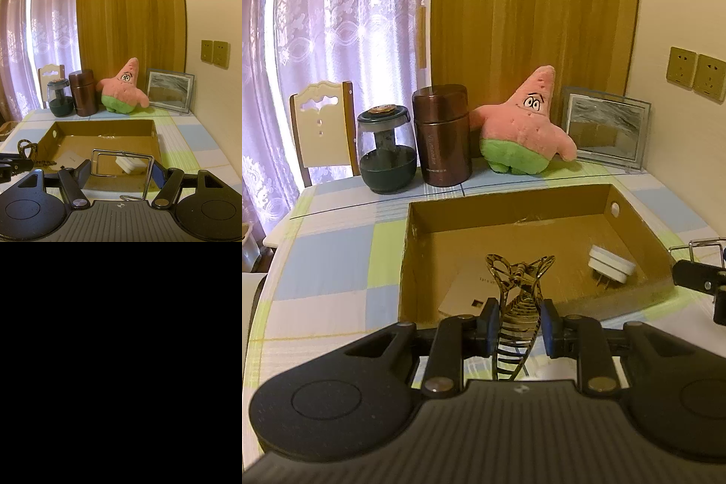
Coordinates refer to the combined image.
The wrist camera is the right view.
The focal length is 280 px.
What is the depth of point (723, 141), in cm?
41.4
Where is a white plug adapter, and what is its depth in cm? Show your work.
Pixel: (610, 264)
Edge pixels: (604, 276), (614, 254)
Span in the image = sqrt((614 - 604)**2 + (276 - 254)**2) = 24 px
Physical span ~ 3.0 cm
Distance = focal length * physical span / span in the image = 280 * 3.0 / 24 = 35.0 cm
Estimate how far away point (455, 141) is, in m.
0.50
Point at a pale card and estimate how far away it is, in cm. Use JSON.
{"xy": [469, 294], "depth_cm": 33.5}
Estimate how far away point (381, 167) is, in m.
0.47
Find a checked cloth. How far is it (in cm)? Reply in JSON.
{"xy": [334, 253], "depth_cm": 37.6}
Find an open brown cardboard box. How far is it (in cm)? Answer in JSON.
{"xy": [529, 223], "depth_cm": 45.9}
